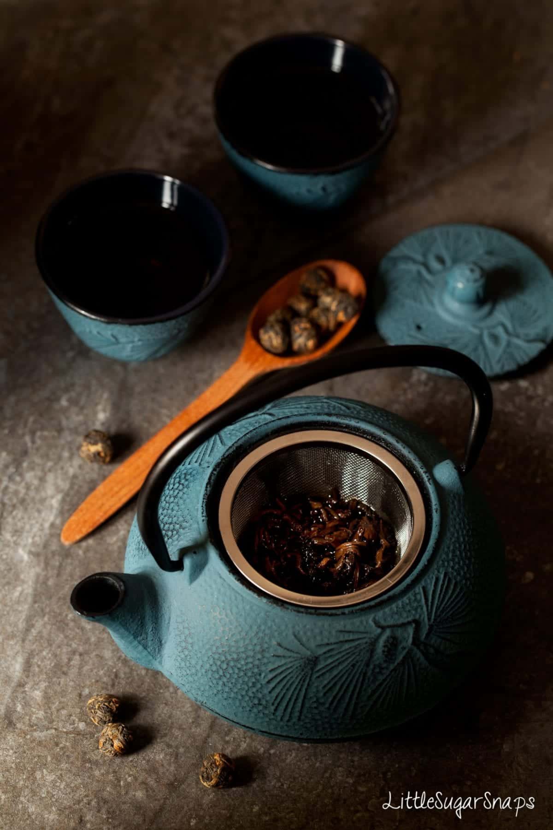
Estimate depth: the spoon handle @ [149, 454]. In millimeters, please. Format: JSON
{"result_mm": 538}
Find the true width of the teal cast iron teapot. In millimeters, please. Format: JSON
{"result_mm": 134}
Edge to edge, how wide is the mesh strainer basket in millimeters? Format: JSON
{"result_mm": 73}
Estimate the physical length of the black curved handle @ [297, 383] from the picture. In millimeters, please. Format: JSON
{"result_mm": 111}
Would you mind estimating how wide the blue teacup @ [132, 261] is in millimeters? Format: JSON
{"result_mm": 82}
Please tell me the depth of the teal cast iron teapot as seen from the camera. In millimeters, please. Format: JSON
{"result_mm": 429}
